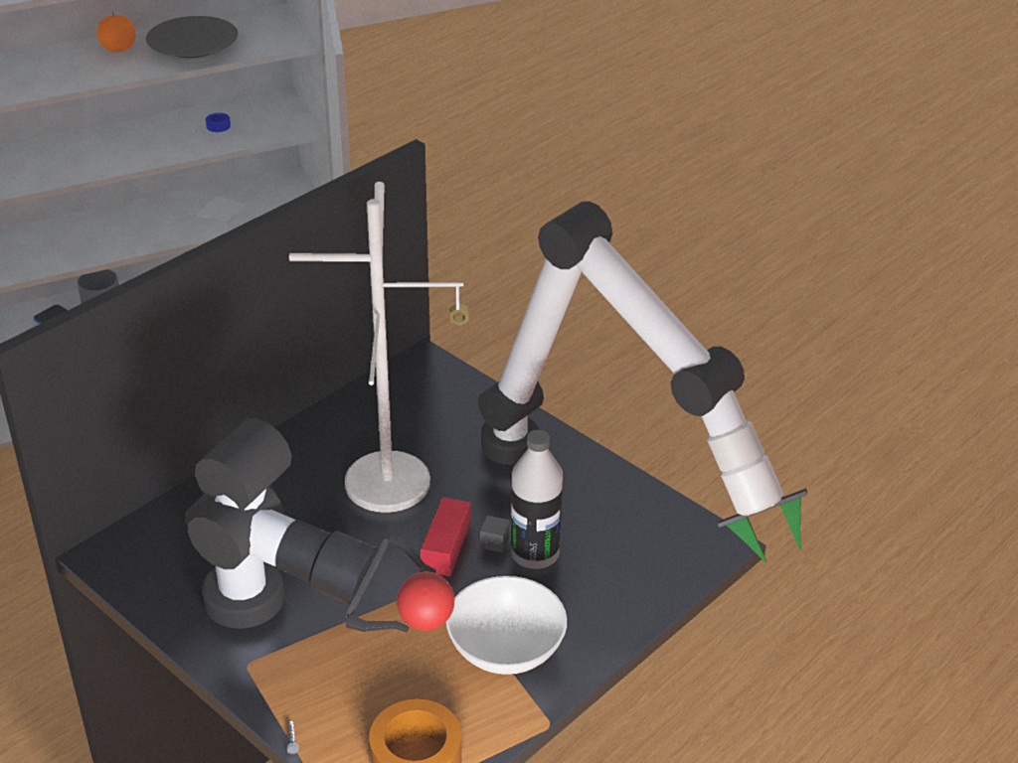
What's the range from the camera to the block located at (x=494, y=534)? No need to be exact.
7 feet

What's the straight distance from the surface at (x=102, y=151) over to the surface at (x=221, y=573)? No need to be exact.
5 feet

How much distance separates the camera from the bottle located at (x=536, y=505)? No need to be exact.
7 feet

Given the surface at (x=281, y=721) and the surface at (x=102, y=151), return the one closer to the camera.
the surface at (x=281, y=721)

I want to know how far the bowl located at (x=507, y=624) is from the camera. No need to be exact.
7 feet

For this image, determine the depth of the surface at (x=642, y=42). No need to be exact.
17 feet

